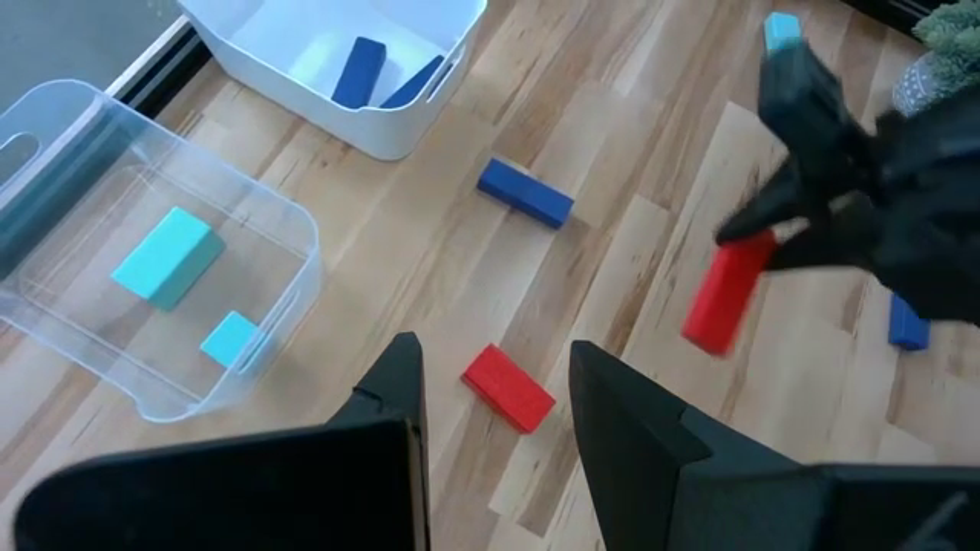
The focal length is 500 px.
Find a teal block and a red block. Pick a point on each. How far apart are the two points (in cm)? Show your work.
Teal block: pixel (164, 265), depth ~ 31.7 cm
Red block: pixel (495, 377), depth ~ 33.9 cm
Gap in the image plane ~ 22.6 cm
Depth gap = 33.9 - 31.7 = 2.2 cm
Distance = sqrt(gap in the image plane**2 + depth gap**2) = sqrt(22.6**2 + 2.2**2) = 22.7 cm
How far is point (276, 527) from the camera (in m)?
0.04
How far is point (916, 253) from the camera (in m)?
0.24
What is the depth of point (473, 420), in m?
0.35
